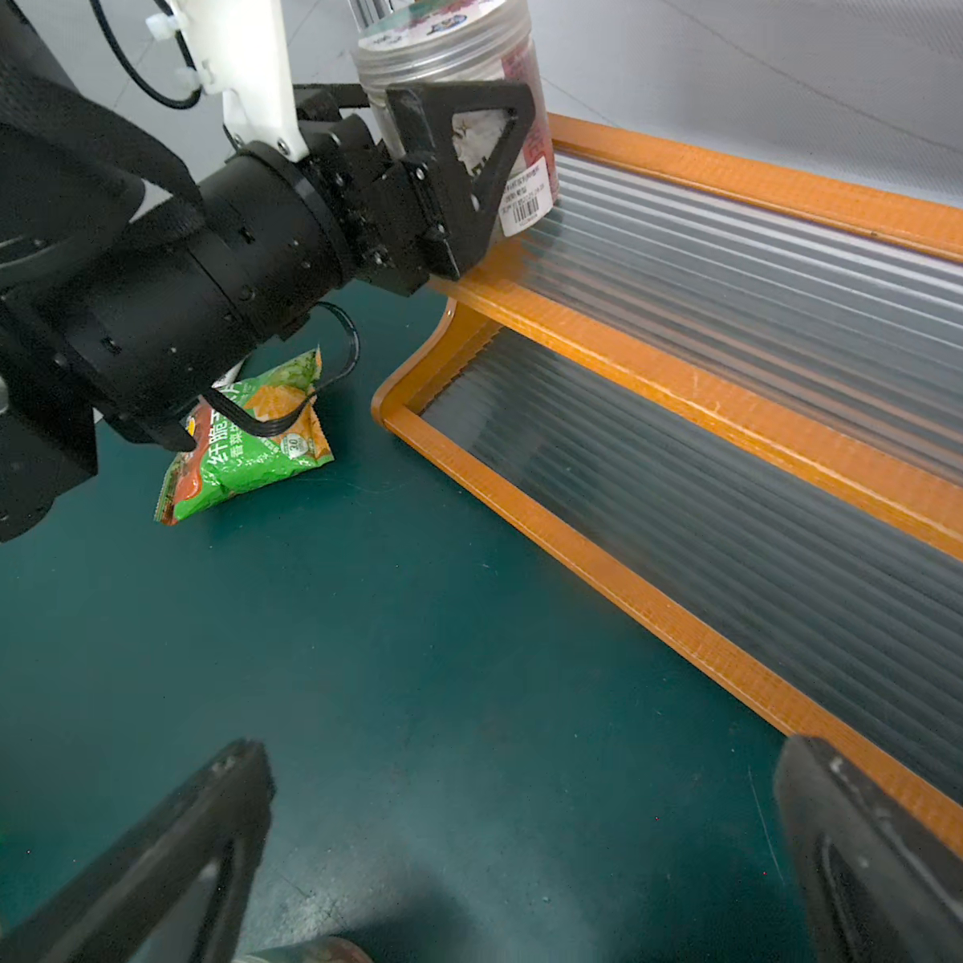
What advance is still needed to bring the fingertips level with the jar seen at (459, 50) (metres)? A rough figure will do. 0.22
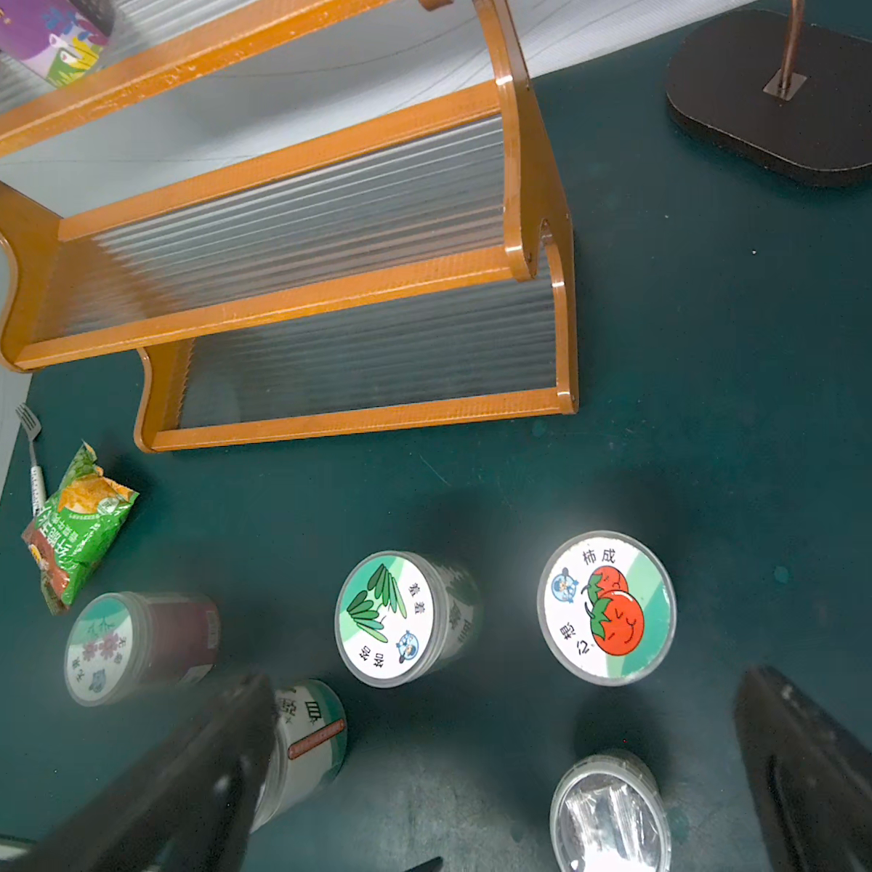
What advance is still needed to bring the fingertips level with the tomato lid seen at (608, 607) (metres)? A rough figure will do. 0.16
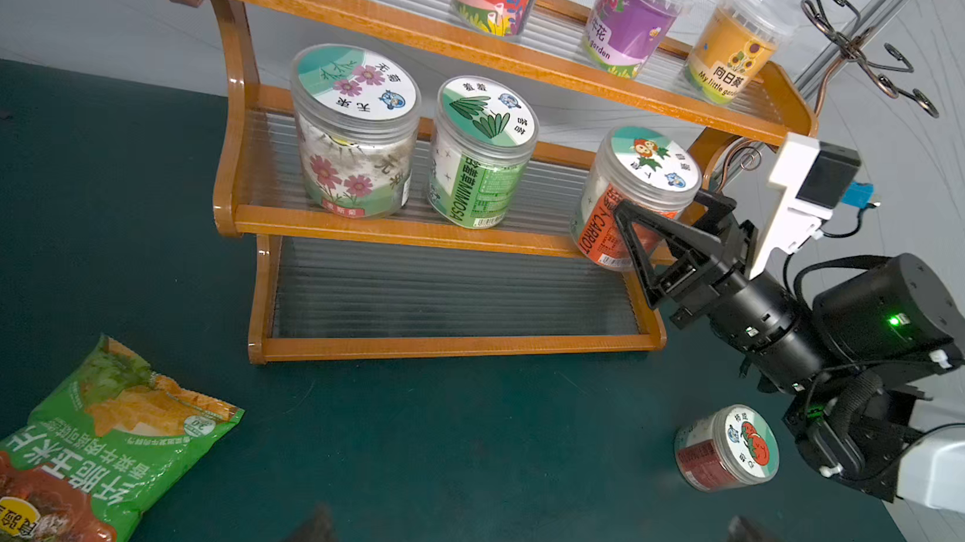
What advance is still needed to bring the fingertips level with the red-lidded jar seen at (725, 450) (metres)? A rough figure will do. 0.27
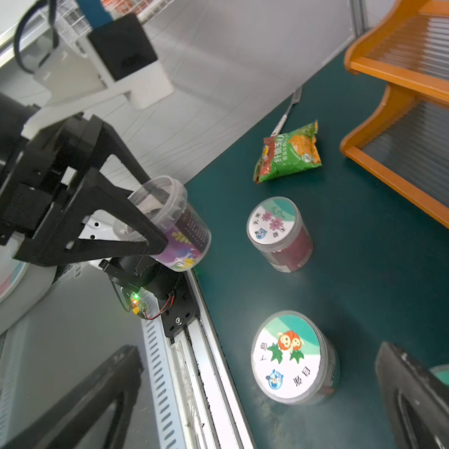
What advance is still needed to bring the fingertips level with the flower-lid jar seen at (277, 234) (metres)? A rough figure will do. 0.25
